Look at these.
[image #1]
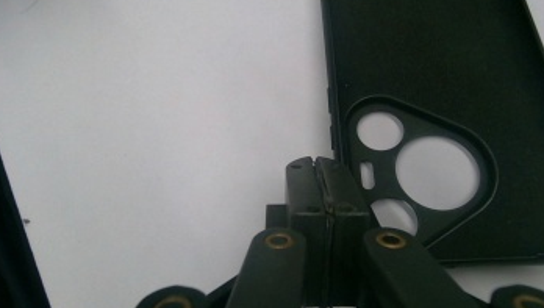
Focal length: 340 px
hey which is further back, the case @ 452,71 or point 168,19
Point 168,19.
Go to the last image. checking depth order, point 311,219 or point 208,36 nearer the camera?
Point 311,219.
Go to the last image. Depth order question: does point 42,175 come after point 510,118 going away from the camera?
Yes.
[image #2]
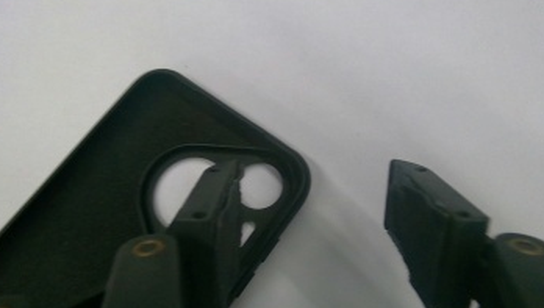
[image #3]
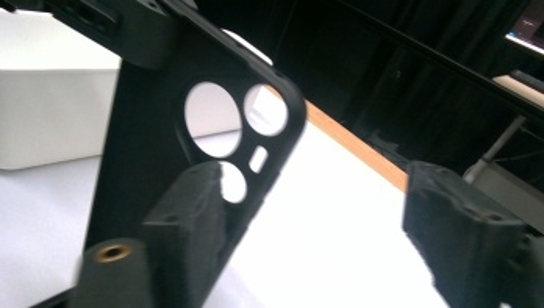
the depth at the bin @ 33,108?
24.8 cm.
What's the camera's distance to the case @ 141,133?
14.2 cm.
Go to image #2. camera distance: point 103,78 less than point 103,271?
No.
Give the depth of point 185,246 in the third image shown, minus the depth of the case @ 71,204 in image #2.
-6.5 cm.
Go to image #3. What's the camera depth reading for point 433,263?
8.2 cm.
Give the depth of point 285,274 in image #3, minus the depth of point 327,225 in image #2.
15.9 cm.
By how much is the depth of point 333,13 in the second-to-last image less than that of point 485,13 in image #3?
158.2 cm.
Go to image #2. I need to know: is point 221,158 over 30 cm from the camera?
No.
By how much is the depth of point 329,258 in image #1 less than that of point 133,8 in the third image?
4.1 cm.
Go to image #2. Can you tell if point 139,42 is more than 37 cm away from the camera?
No.
